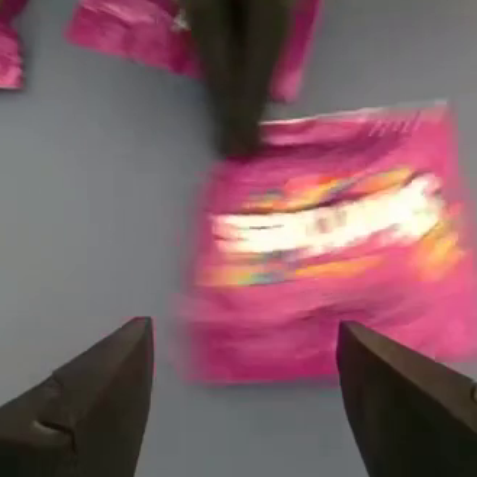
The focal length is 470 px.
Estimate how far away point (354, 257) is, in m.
0.13
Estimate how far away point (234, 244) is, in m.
0.13
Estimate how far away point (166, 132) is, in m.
0.14
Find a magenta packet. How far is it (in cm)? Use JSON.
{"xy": [126, 22], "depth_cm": 14.2}
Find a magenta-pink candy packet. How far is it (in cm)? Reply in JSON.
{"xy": [337, 239], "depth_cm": 13.1}
